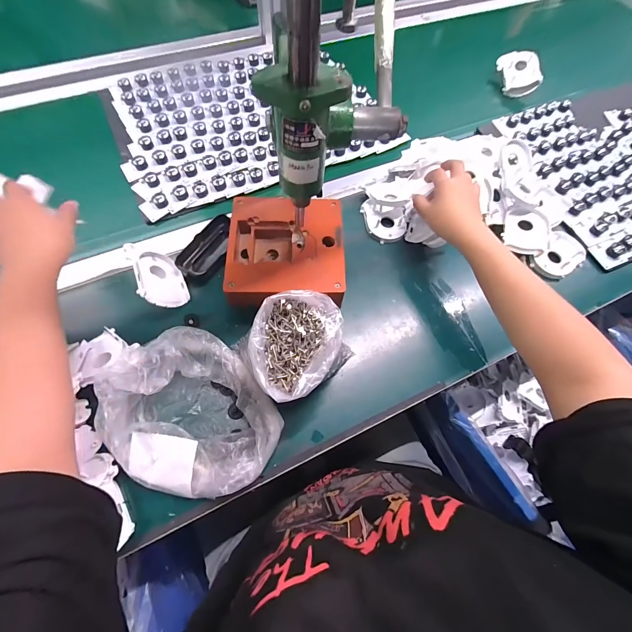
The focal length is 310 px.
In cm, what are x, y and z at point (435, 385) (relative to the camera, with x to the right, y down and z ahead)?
(15.9, 9.2, 41.4)

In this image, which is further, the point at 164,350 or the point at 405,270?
the point at 405,270

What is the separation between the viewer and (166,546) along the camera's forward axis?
508mm

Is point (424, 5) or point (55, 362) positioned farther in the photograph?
point (424, 5)

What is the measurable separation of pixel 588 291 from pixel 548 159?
266mm

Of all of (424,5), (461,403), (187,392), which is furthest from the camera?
(424,5)

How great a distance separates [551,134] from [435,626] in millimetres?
783

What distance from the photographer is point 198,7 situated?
109.3 cm

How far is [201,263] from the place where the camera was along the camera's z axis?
47.2 centimetres

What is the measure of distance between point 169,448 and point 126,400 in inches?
2.79

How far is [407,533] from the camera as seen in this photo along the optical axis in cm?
23.1

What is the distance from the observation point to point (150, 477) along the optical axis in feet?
1.12

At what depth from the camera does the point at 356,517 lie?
11.16 inches

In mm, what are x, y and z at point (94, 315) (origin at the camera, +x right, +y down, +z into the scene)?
(-334, 0, 469)

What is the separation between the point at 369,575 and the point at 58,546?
190 mm

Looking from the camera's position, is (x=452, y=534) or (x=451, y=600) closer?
(x=451, y=600)

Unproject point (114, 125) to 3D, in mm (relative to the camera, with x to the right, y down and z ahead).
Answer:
(-375, -354, 578)

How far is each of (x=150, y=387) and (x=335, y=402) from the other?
218mm

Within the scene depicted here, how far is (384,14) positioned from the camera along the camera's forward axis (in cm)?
27.3

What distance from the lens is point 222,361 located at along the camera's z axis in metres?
0.38

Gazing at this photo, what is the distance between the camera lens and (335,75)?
23.7 centimetres

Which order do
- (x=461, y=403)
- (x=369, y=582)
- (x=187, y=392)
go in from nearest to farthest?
(x=369, y=582), (x=187, y=392), (x=461, y=403)

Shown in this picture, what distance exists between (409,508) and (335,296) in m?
0.23
